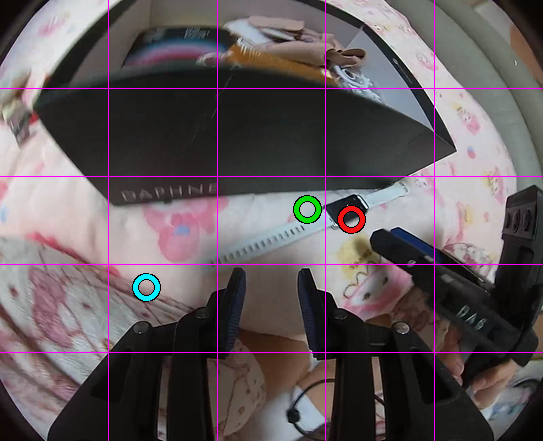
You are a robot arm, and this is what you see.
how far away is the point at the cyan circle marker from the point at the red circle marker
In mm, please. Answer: 178 mm.
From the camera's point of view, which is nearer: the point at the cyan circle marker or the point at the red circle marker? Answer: The point at the cyan circle marker.
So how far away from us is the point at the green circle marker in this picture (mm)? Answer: 180 mm.
